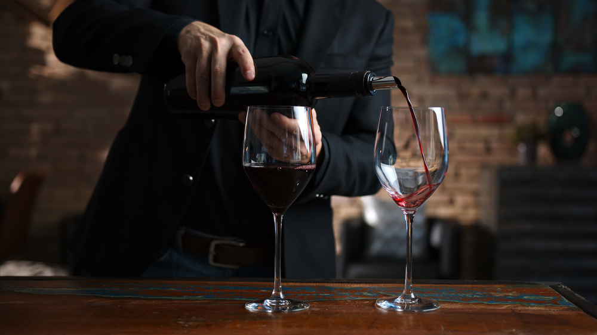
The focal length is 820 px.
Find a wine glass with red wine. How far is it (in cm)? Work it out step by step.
Position in the image: (278, 176)
Opposite edges: (274, 312), (280, 106)
Size in the image = sqrt((280 - 274)^2 + (312 - 106)^2) = 206 px
Actual size ≈ 23.3 cm
Distance = focal length * actual size / size in the image = 820 * 23.3 / 206 = 92.7 cm
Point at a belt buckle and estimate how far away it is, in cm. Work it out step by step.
Position in the image: (214, 252)
Opposite edges: (208, 262), (243, 242)
Size in the image = sqrt((243 - 208)^2 + (262 - 242)^2) = 40 px
Actual size ≈ 6.2 cm
Distance = focal length * actual size / size in the image = 820 * 6.2 / 40 = 127.1 cm
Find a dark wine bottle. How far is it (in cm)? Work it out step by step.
Position in the image: (276, 88)
Opposite edges: (165, 97), (396, 77)
Size in the image = sqrt((396 - 165)^2 + (97 - 77)^2) = 232 px
Actual size ≈ 29.8 cm
Distance = focal length * actual size / size in the image = 820 * 29.8 / 232 = 105.3 cm
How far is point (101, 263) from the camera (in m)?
1.289
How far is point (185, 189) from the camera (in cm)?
123.9
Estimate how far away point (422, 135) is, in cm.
94.6
